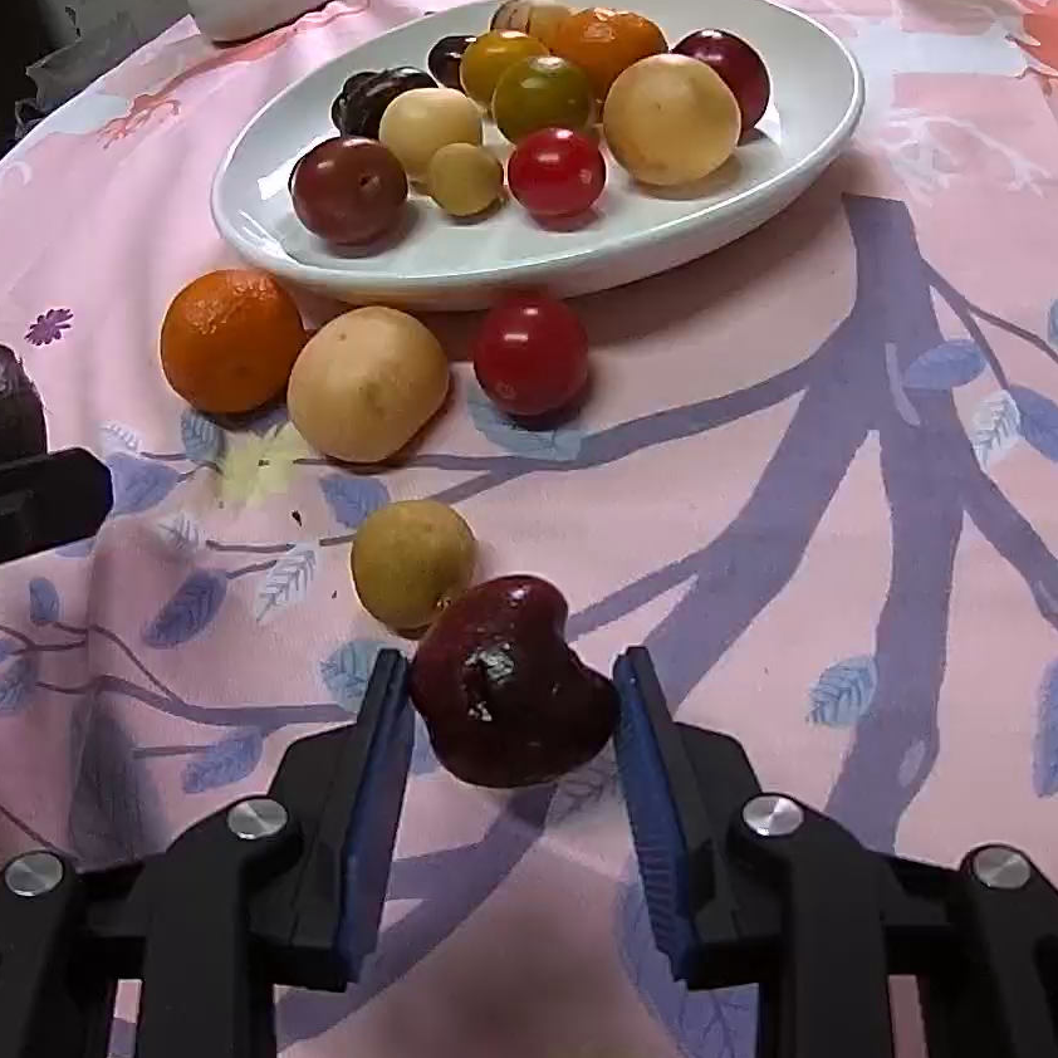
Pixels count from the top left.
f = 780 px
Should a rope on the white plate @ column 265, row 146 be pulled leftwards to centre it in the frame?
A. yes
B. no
B.
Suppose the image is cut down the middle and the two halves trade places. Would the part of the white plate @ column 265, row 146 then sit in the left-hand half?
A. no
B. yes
A.
